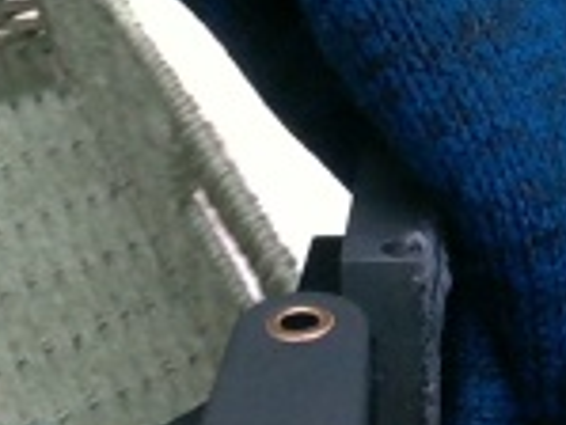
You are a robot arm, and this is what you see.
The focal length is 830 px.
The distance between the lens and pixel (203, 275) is 27 cm.
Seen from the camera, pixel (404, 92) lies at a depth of 8 cm.
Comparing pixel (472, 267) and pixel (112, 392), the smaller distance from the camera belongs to pixel (472, 267).
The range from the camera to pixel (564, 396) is 8 cm.
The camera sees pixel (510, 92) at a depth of 8 cm.
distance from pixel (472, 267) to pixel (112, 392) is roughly 23 cm
